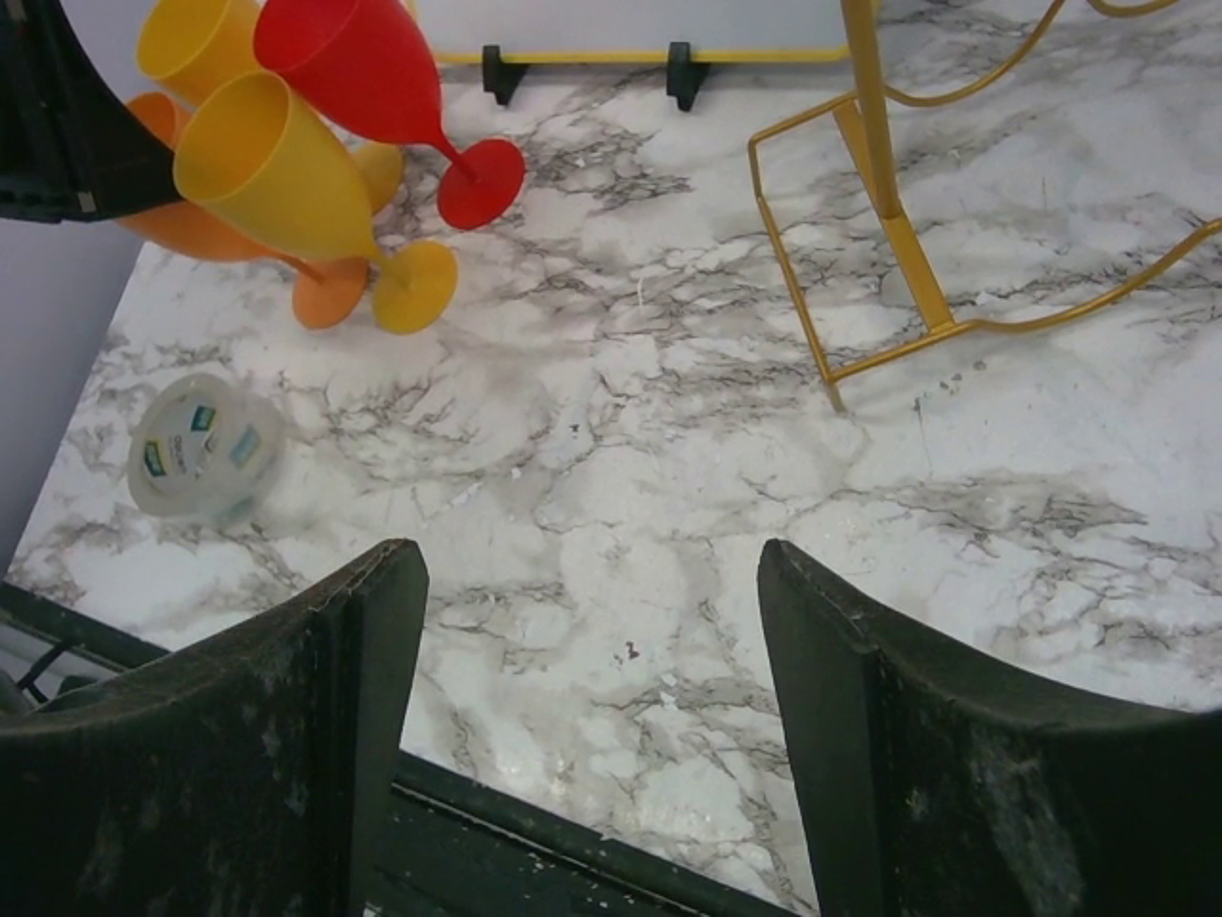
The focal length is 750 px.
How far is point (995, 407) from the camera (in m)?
0.366
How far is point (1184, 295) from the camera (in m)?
0.346
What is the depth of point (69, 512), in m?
0.635
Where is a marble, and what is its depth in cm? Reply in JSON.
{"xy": [592, 447], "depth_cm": 44.9}
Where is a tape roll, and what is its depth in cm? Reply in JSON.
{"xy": [201, 425], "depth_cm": 57.7}
